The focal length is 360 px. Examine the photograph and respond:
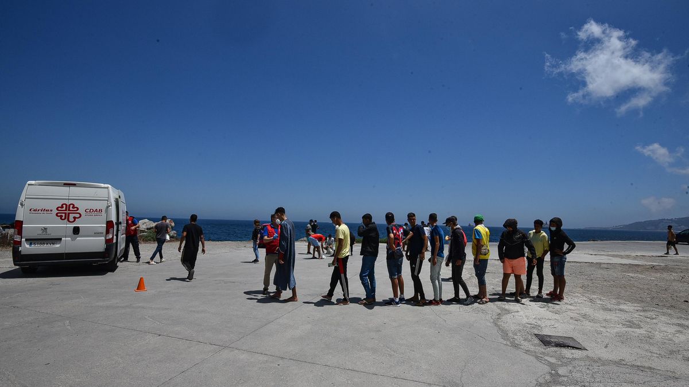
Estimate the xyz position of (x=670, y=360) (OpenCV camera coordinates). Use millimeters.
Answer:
(4158, 2132, 4613)

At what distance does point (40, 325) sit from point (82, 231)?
5406mm

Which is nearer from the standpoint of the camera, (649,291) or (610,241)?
(649,291)

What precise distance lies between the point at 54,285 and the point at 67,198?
2.54 metres

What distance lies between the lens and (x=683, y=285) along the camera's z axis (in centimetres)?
1052

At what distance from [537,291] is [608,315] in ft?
8.03

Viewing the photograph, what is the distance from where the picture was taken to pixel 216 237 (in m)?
62.7

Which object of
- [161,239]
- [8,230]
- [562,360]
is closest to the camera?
[562,360]

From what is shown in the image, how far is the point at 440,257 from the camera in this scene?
7.61 metres

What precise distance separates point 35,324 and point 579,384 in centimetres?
736

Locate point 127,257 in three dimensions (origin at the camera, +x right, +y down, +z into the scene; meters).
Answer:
(-8.53, 2.50, 14.19)

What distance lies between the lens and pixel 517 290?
7906mm

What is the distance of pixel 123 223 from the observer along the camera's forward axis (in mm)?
12766

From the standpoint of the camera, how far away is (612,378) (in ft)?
13.1

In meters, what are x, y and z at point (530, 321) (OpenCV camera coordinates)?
(3.28, 2.26, 6.38)

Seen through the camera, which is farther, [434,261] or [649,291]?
[649,291]

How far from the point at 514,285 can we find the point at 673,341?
4.81 metres

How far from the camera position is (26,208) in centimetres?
952

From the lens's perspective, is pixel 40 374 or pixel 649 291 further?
pixel 649 291

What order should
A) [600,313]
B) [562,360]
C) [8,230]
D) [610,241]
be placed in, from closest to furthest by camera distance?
1. [562,360]
2. [600,313]
3. [8,230]
4. [610,241]

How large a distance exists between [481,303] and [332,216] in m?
3.67

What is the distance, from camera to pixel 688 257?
21.3 meters

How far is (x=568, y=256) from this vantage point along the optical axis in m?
20.9
